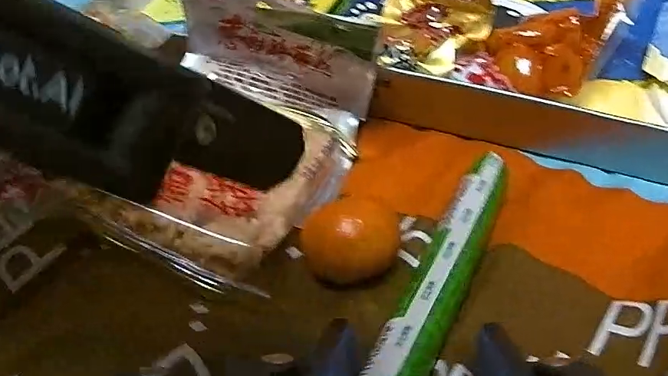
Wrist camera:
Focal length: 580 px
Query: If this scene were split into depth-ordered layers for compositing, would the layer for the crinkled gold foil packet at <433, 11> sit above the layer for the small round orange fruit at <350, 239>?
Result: no
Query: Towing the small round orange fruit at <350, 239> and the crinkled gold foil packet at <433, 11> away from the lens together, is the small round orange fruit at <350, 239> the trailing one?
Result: yes
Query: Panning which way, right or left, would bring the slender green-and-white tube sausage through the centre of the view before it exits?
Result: right
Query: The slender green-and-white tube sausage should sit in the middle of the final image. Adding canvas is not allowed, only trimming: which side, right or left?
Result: left
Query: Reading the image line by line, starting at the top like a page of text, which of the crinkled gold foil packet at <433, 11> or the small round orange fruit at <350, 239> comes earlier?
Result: the crinkled gold foil packet
